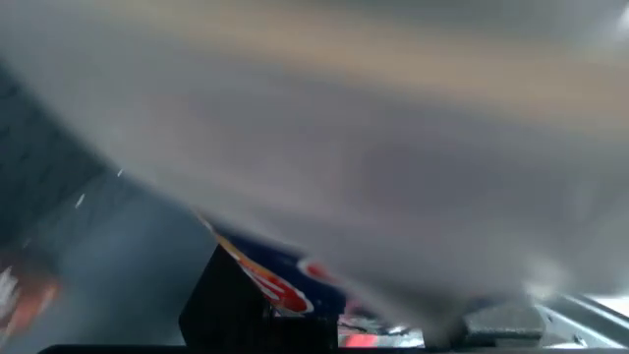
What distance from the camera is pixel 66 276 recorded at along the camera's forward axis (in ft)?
1.013

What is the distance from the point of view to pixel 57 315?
0.294 m

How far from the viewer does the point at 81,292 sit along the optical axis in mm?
305

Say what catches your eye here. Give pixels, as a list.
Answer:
- held can [285,285]

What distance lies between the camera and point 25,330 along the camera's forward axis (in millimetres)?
281
